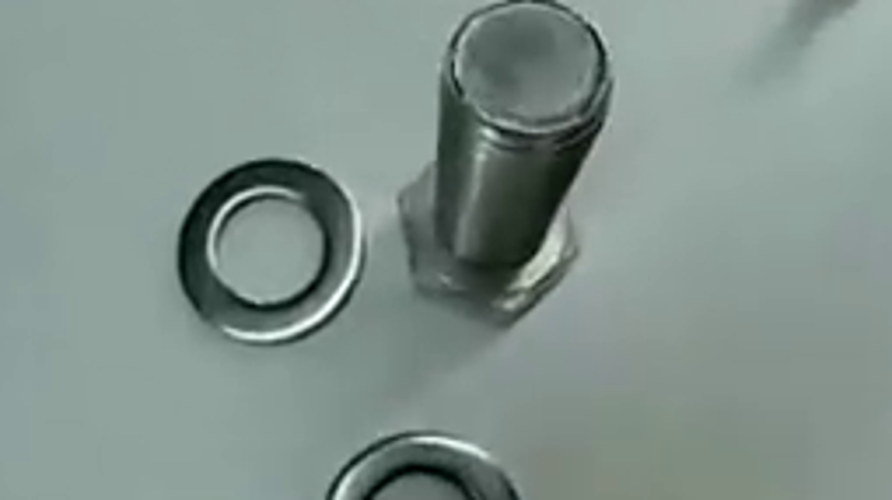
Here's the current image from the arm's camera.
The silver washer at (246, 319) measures 3.6 cm across.
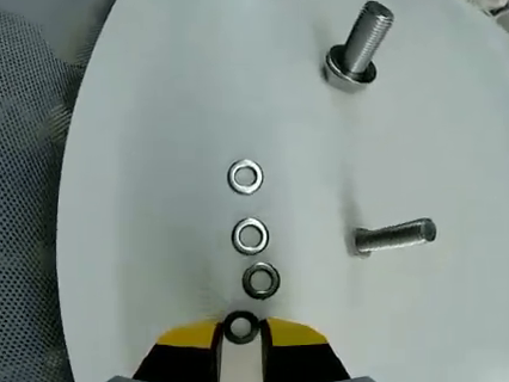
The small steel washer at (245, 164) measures 1.8 cm across.
